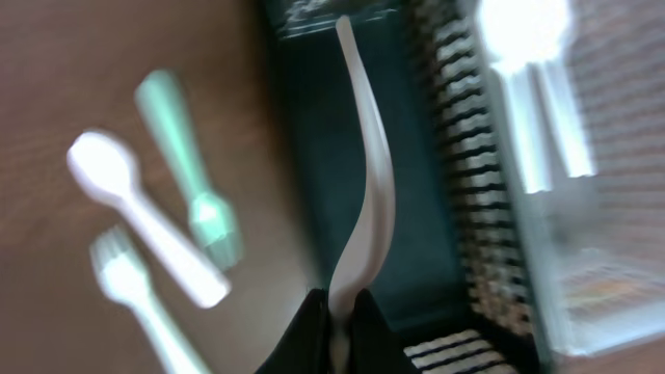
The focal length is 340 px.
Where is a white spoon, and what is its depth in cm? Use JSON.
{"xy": [100, 159], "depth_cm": 25.7}
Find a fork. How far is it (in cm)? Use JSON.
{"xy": [121, 270], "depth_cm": 25.9}
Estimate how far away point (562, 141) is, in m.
0.29
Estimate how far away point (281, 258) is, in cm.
27.0
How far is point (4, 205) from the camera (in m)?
0.25
